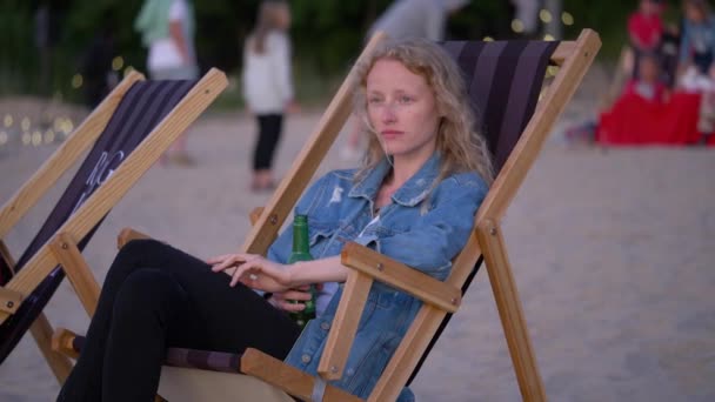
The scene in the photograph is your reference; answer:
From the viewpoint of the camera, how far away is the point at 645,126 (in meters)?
17.9

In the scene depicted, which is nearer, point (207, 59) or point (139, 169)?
point (139, 169)

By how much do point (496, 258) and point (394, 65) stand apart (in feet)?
1.87

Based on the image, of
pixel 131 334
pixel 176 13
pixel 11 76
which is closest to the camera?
pixel 131 334

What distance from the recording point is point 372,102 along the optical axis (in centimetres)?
503

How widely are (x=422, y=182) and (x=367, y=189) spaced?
0.29 m

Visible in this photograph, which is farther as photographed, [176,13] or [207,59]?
[207,59]

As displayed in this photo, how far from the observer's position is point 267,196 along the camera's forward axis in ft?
45.7

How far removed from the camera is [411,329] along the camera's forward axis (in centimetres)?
459

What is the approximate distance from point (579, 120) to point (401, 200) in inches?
707

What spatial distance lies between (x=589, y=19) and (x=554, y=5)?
10.4 meters

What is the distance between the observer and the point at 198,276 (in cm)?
464

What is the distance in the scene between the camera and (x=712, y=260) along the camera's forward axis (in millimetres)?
9379

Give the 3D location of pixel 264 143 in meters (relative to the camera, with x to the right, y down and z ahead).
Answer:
(-0.64, -0.39, 14.07)

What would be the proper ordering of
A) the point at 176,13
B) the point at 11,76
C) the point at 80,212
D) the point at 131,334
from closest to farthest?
1. the point at 131,334
2. the point at 80,212
3. the point at 176,13
4. the point at 11,76

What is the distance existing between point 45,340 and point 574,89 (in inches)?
68.0

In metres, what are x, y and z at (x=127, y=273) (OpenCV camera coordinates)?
(-0.52, 0.16, 4.66)

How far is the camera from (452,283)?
4.68m

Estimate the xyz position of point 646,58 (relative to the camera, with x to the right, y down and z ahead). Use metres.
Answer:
(2.50, -1.24, 17.70)

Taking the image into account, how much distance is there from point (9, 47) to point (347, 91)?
2871 centimetres

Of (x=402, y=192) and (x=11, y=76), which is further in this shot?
(x=11, y=76)

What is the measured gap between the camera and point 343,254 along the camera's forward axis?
4199 mm

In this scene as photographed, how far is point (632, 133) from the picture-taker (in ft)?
59.0
